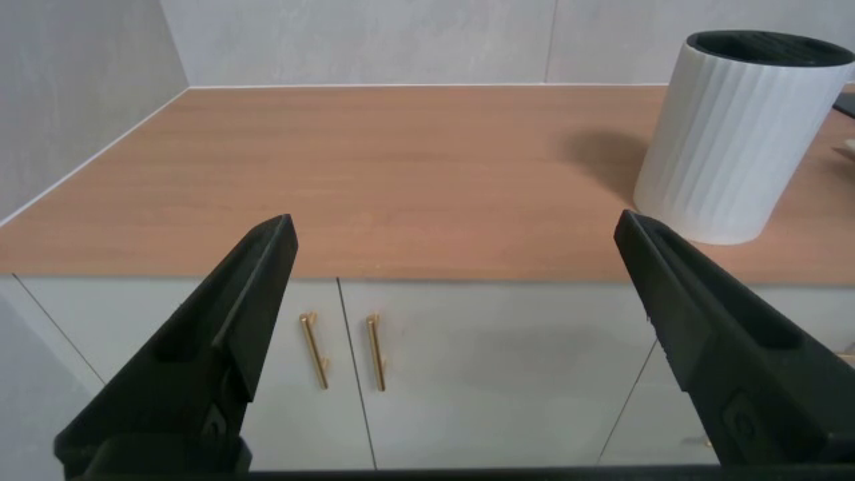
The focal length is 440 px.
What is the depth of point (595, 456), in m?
0.793
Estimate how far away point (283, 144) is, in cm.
73.0
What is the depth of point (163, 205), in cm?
58.3
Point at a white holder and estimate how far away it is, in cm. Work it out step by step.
Position in the image: (735, 134)
Opposite edges: (668, 87), (799, 162)
Size in pixels = √((799 − 668)² + (162 − 87)²) = 151 px
Real size ≈ 14.9 cm
Depth = focal length × real size / size in pixels = 440 × 14.9 / 151 = 43.4 cm
